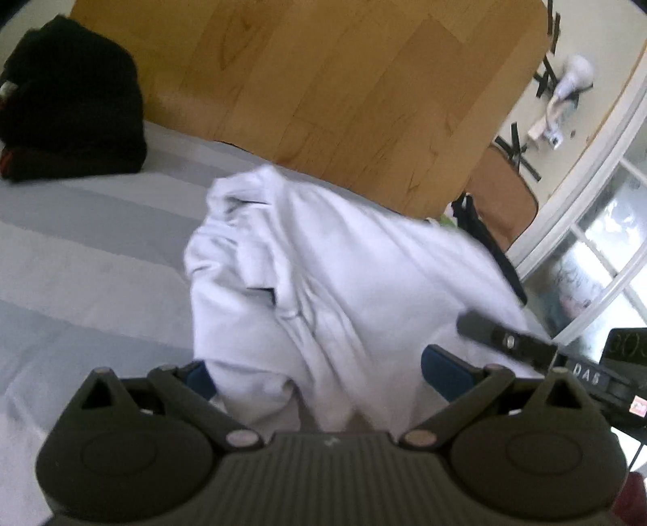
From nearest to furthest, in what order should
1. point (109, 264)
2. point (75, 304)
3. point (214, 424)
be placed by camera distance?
point (214, 424)
point (75, 304)
point (109, 264)

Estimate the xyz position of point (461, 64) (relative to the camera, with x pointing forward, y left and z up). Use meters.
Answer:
(0.382, -0.226, 0.363)

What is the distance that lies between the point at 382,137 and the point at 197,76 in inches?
12.18

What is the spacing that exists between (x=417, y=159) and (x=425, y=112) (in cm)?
9.0

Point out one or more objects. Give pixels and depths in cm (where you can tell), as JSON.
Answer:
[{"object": "striped bedsheet", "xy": [81, 251], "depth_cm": 14.3}, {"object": "wooden headboard", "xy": [324, 81], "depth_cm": 37.3}, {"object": "folded black garment", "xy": [73, 101]}, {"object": "crumpled white garment", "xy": [324, 275]}]

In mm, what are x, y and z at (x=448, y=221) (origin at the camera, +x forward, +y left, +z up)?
(511, -217, 100)

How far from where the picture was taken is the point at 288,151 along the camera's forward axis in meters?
0.440

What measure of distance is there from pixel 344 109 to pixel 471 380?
43.3cm

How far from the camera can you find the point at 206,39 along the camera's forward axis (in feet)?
0.929

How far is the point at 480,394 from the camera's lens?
0.247 feet

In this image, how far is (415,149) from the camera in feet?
1.602

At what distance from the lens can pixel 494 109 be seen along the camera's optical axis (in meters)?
0.455

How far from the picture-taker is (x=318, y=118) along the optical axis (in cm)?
41.3

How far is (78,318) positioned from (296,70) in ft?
1.320

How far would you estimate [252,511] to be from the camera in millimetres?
39

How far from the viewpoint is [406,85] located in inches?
15.75

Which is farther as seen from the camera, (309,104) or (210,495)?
(309,104)
